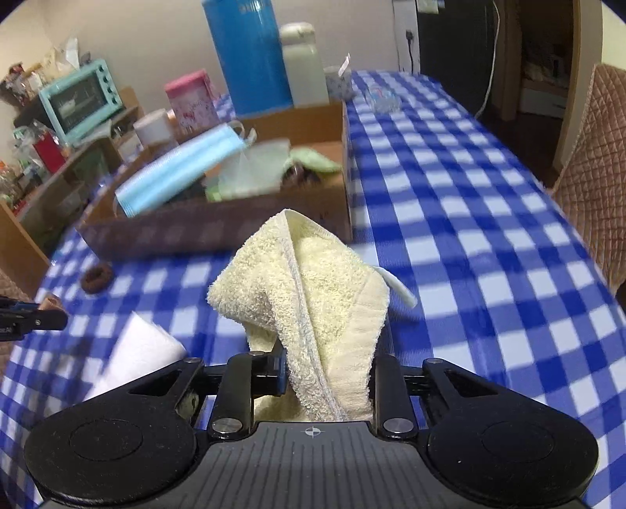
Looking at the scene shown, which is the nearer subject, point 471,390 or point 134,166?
point 471,390

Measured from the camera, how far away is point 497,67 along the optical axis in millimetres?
1735

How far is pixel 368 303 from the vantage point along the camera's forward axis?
0.120 meters

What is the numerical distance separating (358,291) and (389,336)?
0.096 m

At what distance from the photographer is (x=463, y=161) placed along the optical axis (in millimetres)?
333

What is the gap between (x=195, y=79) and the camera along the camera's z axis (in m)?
0.452

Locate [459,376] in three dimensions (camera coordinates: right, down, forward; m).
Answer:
(0.045, 0.032, 0.077)

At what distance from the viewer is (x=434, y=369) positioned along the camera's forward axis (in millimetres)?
82

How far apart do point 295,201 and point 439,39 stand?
0.900 metres

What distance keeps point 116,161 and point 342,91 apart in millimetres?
1035

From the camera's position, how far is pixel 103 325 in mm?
257

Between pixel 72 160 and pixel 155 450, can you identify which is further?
pixel 72 160

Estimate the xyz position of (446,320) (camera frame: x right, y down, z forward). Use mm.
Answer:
(101, 37, 203)

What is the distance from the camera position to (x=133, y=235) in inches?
11.04

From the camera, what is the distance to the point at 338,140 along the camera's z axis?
39.6 cm

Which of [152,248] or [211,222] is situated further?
[152,248]

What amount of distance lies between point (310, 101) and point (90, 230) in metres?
0.414

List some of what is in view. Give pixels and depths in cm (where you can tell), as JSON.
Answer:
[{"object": "mint oven", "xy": [80, 100]}, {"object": "checked table", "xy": [450, 219], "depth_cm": 26.7}, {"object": "blue flask", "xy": [248, 55], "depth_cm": 40.6}]
